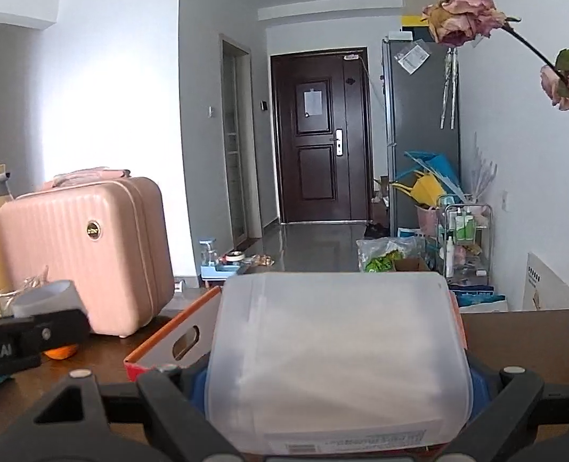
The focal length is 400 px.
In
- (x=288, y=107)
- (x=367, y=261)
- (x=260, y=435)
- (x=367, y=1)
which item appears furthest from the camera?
(x=288, y=107)

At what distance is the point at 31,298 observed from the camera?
18.2cm

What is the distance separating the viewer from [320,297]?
12.7cm

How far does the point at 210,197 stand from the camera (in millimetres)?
3234

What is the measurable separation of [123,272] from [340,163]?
168.44 inches

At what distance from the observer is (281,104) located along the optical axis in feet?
15.22

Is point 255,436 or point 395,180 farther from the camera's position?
point 395,180

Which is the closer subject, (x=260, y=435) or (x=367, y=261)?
(x=260, y=435)

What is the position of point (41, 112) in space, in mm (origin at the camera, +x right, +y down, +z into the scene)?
(-2217, -1077, 2976)

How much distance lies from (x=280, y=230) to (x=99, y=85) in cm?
259.5

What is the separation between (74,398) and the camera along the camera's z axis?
78 millimetres

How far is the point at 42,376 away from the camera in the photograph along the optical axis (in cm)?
45.7

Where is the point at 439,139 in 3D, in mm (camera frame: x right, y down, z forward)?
(1125, -690, 2717)

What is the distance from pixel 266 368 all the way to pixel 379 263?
8.060 feet

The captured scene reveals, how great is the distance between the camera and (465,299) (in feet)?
5.42

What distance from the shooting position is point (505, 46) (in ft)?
4.51

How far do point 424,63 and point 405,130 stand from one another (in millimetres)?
542
